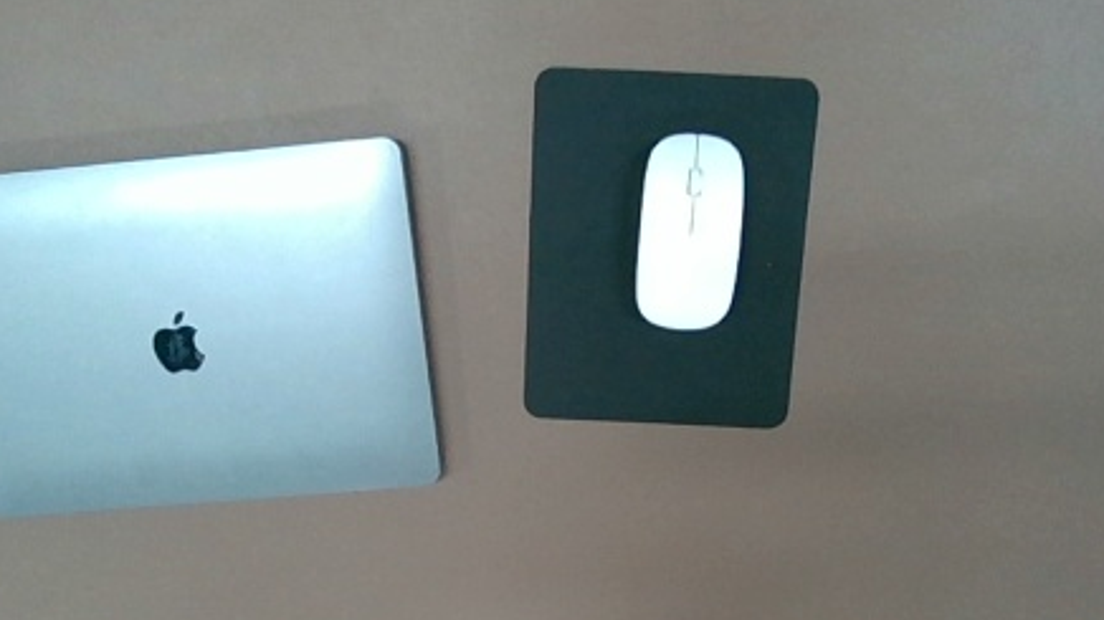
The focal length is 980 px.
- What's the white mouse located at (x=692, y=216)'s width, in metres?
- 0.06 metres
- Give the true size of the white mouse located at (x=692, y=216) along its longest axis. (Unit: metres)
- 0.11 metres
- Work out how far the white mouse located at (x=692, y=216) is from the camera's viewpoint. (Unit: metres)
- 0.56 metres
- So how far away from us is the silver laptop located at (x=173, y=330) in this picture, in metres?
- 0.60 metres
